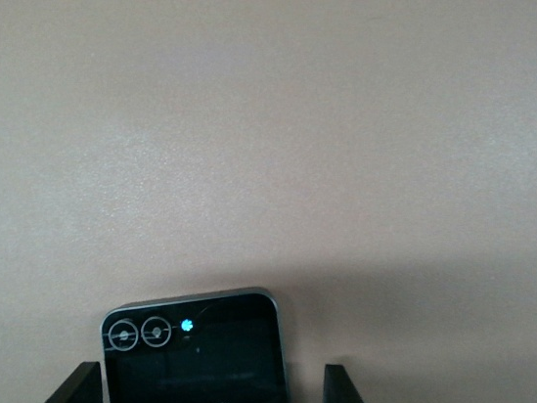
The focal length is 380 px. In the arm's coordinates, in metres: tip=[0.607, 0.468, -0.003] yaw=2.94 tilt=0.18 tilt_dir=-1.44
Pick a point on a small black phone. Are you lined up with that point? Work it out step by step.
Small black phone: pixel (201, 386)
Where the gripper would land: (216, 374)
Error right in the picture ≈ -0.005 m
Error up in the picture ≈ -0.003 m
Picture right, in the arm's axes = (cos(yaw), sin(yaw)) = (cos(2.94), sin(2.94)) = (-0.980, 0.200)
Picture up, in the arm's axes = (-sin(yaw), cos(yaw)) = (-0.200, -0.980)
Move = error right · picture right + error up · picture up = -0.005 · (-0.980, 0.200) + (-0.003) · (-0.200, -0.980) = (0.005, 0.002) m
Target = tip + move = (0.607, 0.468) + (0.005, 0.002) = (0.612, 0.470) m
Distance to move = √(0.005² + 0.002²) = 0.005 m
Lined up (within 0.02 m)? 0.005 < 0.02, so yes
